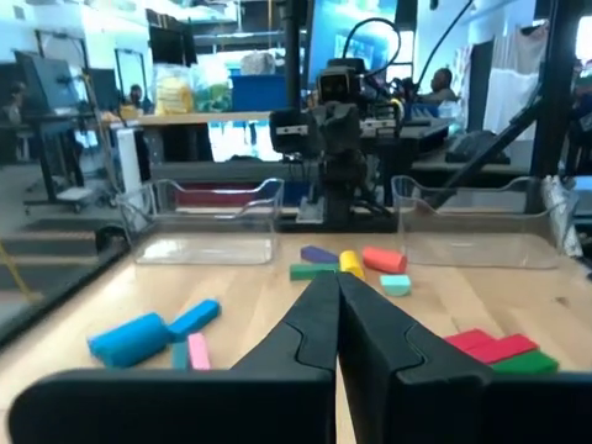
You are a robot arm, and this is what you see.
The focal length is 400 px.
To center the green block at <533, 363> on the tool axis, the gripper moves 19.9 centimeters right and 18.2 centimeters down.
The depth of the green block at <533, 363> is 35.5 centimeters.
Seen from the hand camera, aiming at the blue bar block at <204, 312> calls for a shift down.
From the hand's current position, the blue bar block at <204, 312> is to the left.
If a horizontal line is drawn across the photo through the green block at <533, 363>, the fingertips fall above it.
